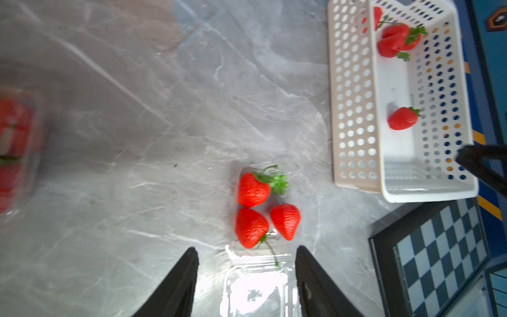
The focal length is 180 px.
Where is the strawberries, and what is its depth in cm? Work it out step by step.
Location: (252, 189)
Edge pixels: (257, 173), (265, 200)
Apparent size = √((265 − 257)² + (200 − 173)²) = 28 px
Physical size ≈ 3.2 cm
Depth = focal length × physical size ÷ apparent size = 180 × 3.2 ÷ 28 = 20.6 cm
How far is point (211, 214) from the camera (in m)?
0.218
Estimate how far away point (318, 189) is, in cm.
28.3
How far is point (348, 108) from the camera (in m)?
0.273
